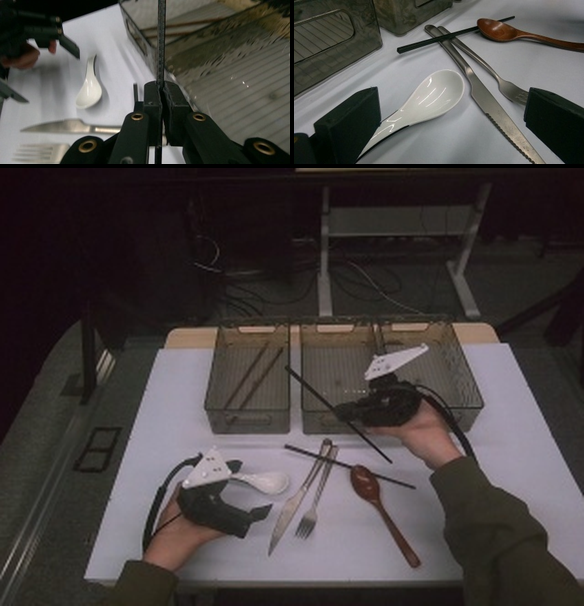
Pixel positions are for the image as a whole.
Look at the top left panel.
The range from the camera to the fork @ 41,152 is 20 cm.
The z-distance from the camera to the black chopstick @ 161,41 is 9 cm.
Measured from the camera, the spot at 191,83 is 23 cm away.
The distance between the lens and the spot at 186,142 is 7 cm.
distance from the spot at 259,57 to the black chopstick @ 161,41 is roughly 24 cm
